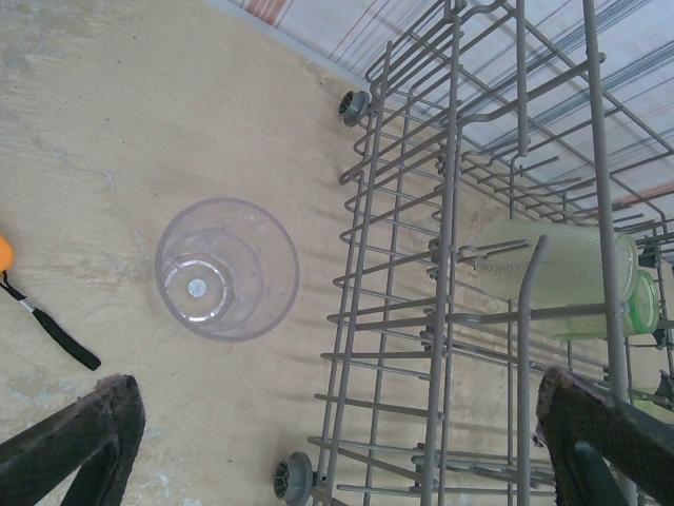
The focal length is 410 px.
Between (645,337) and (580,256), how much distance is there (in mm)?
412

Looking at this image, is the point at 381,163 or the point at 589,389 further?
the point at 381,163

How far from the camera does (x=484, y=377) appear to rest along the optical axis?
446mm

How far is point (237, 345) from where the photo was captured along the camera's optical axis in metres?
0.315

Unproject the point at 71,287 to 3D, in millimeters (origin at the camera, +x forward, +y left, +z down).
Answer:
(266, 171, 24)

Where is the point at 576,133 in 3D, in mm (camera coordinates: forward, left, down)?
(528, -316, -152)

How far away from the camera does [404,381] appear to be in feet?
1.274

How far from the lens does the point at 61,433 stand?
68mm

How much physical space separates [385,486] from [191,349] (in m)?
0.206

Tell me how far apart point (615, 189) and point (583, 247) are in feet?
1.254

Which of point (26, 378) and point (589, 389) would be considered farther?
point (26, 378)

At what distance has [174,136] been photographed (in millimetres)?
327

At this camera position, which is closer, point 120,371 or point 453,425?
point 120,371

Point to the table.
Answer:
(105, 105)

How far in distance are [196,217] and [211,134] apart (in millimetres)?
128

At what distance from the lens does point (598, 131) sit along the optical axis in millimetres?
176

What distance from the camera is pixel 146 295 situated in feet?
0.949

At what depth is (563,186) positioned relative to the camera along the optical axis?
0.626m
